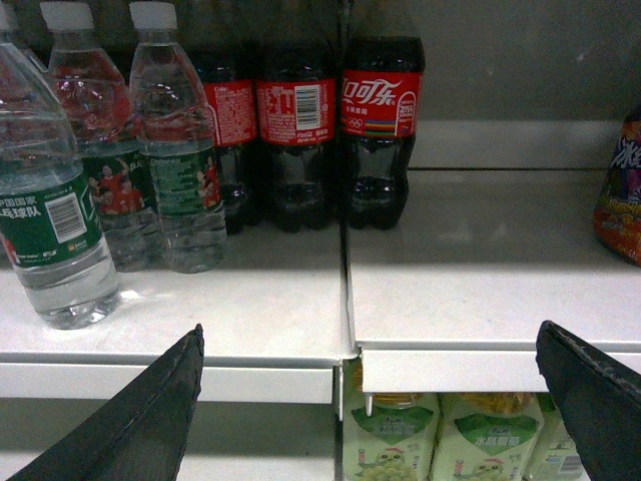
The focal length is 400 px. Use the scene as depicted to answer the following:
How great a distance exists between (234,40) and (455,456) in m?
0.480

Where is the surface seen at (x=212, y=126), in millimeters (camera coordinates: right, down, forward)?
(-100, -105, 345)

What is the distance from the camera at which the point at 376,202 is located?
0.420m

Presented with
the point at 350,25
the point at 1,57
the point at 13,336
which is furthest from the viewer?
the point at 350,25

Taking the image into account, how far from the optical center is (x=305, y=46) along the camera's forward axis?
362 millimetres

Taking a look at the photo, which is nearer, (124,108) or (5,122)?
(5,122)

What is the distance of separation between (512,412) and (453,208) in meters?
0.232

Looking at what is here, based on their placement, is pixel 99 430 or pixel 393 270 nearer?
pixel 99 430

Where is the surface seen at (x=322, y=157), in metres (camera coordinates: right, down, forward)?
(-0.006, -0.092, 0.406)

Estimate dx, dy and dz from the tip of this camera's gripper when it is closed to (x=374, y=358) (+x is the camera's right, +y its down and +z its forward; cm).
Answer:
(2.4, 5.5, 18.1)

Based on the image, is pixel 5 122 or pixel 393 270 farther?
pixel 393 270

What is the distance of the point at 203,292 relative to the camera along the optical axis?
356 mm

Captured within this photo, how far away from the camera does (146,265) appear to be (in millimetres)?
385

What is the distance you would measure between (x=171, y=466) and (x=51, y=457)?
2.6 cm

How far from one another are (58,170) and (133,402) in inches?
9.88

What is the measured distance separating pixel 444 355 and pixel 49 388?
0.951 feet

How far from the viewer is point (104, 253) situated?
31.4cm

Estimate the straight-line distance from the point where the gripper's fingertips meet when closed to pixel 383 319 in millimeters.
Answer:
212

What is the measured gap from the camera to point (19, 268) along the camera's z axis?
10.85 inches

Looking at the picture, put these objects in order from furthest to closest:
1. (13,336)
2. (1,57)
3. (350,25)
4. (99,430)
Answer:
(350,25) → (13,336) → (1,57) → (99,430)

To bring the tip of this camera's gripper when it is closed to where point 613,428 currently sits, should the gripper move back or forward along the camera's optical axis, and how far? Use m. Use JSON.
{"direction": "back", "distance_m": 0.025}

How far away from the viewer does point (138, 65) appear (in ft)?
0.996

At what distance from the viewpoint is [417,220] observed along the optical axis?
0.459 meters

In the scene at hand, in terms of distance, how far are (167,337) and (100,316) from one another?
6.2cm

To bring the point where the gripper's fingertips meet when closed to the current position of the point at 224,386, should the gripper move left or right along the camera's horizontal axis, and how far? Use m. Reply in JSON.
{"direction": "left", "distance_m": 0.084}

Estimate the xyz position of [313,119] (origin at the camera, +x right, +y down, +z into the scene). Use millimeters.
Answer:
(-13, -122, 379)

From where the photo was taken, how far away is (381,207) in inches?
16.65
